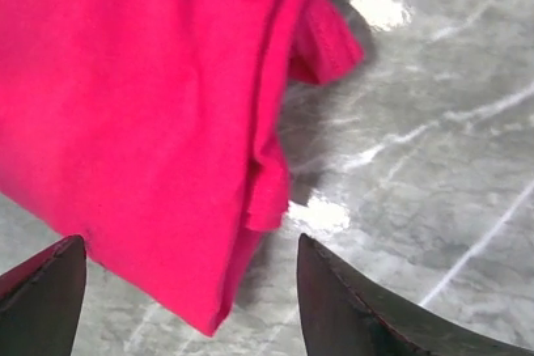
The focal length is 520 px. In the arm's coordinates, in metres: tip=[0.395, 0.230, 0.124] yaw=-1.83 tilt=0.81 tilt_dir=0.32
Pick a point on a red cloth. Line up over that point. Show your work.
Red cloth: at (139, 4)
Going straight down, the gripper lands at: (315, 179)
Offset right in the picture ≈ -0.070 m
Offset up in the picture ≈ 0.079 m
Picture right, in the arm's axes = (cos(yaw), sin(yaw)) = (cos(-1.83), sin(-1.83)) = (-0.256, -0.967)
Picture up, in the arm's axes = (-sin(yaw), cos(yaw)) = (0.967, -0.256)
Move = offset right · picture right + offset up · picture up = -0.070 · (-0.256, -0.967) + 0.079 · (0.967, -0.256) = (0.094, 0.047) m
Goal = tip + move = (0.395, 0.230) + (0.094, 0.047) = (0.489, 0.277) m
Distance to move = √(0.094² + 0.047²) = 0.105 m
Lined up already (within 0.02 m)? 0.105 ≥ 0.02, so no
